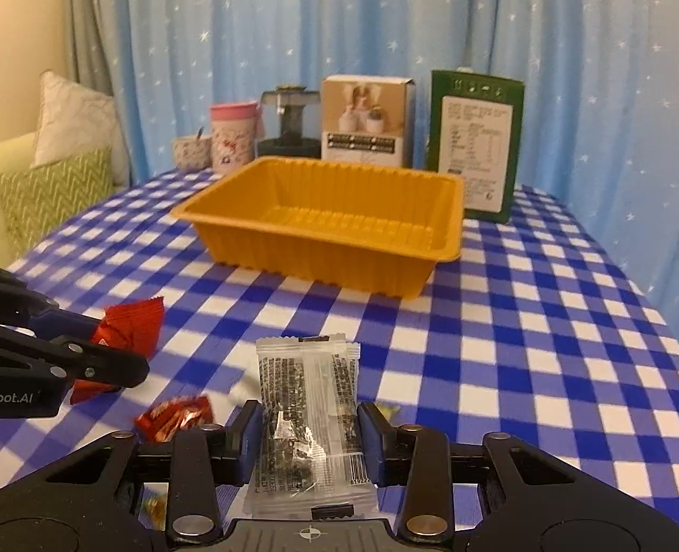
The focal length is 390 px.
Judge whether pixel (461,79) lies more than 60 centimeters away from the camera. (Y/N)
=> N
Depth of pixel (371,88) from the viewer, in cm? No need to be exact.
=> 57 centimeters
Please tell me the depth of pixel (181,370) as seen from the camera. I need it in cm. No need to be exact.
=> 27 centimeters
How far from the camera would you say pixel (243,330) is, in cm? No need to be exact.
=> 31 centimeters
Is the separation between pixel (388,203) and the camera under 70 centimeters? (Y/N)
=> Y
